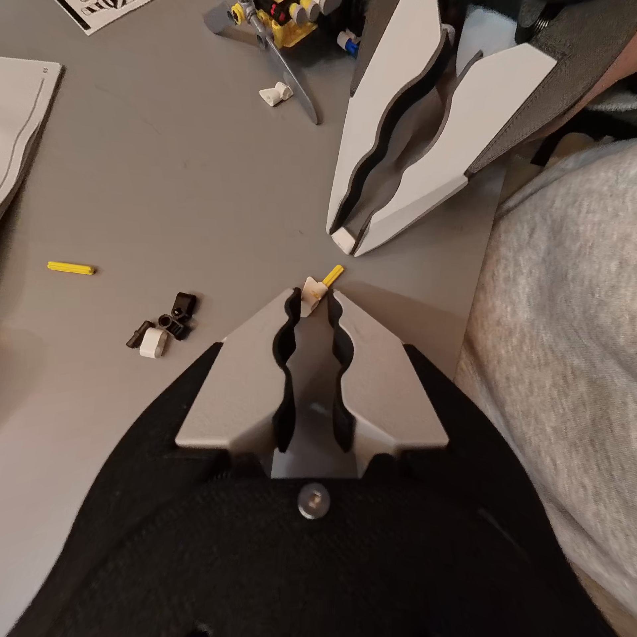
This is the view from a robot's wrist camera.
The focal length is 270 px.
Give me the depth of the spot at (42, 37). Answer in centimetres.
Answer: 18.8 centimetres
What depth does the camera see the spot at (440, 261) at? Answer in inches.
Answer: 6.5 inches
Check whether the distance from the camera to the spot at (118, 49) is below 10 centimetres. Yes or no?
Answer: No
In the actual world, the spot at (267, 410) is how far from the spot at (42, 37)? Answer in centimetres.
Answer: 30.8 centimetres
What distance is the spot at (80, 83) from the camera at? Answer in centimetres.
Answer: 18.1 centimetres
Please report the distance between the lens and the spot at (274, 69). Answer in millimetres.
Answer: 190 millimetres
